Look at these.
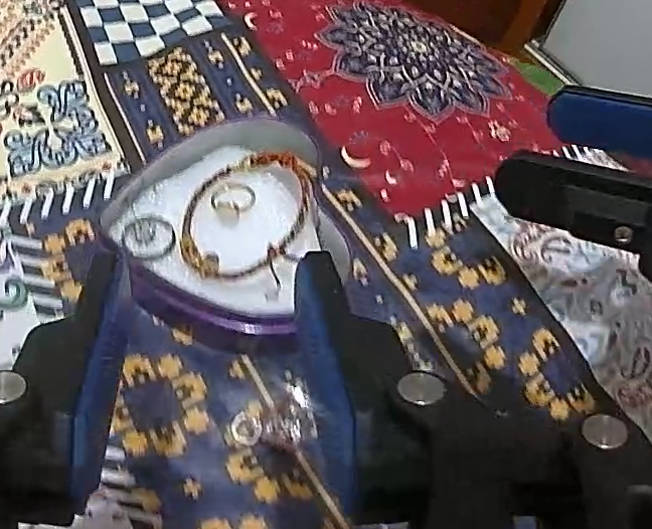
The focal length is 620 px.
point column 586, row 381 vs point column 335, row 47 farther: point column 335, row 47
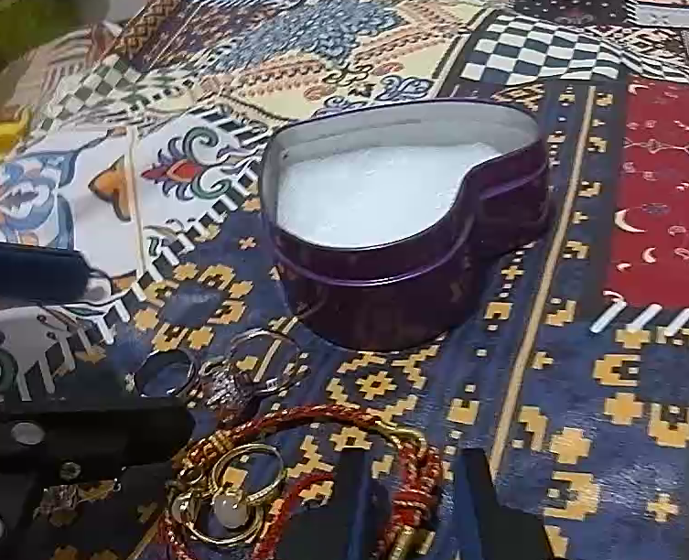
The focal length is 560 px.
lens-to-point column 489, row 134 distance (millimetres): 187
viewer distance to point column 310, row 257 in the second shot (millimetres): 148
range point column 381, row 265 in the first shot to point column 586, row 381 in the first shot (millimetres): 106
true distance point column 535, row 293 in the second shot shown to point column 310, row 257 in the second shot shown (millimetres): 66
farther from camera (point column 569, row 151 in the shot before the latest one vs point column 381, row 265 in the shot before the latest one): point column 569, row 151 in the shot before the latest one
